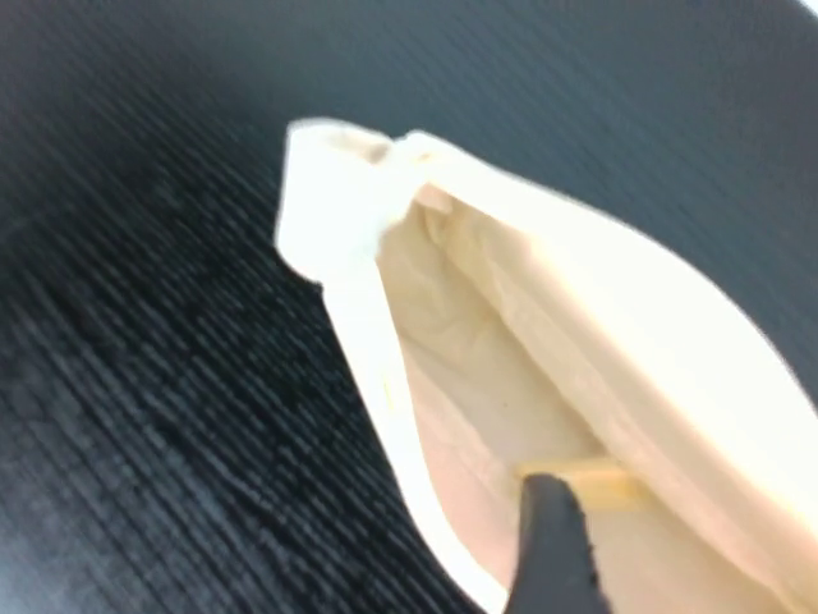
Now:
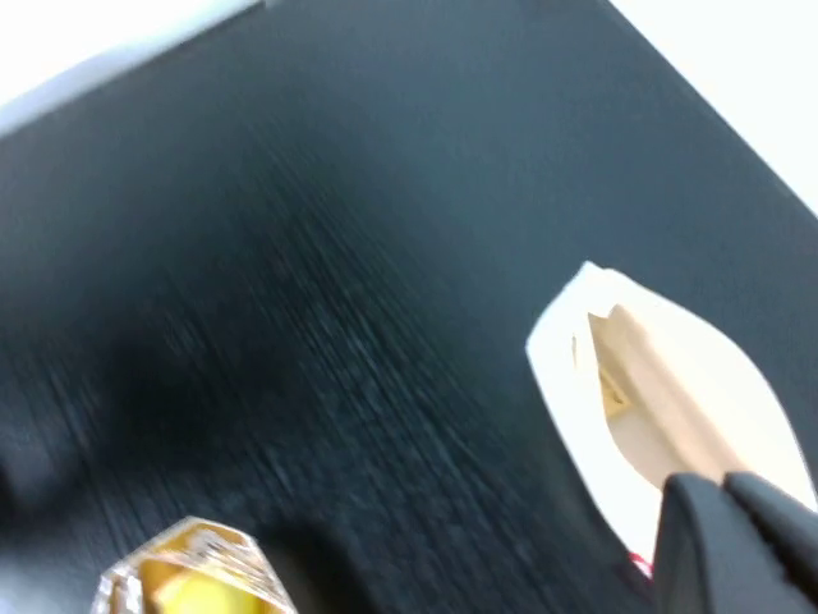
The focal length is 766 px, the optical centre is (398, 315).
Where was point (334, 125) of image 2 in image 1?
out of view
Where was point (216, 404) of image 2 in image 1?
out of view
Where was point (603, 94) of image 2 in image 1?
out of view
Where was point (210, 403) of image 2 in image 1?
out of view
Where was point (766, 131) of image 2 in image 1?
out of view
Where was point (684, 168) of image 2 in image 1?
out of view
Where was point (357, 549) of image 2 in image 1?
out of view
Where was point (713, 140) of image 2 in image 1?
out of view
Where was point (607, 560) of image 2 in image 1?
out of view
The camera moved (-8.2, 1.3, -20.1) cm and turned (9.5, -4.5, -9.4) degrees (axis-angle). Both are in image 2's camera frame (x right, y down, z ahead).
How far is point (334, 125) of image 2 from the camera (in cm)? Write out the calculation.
Same point in image 1: out of view, so can't triangulate
Estimated depth ≈ 53.7 cm
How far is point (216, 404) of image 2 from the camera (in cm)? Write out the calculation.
Same point in image 1: out of view, so can't triangulate
Estimated depth ≈ 46.5 cm
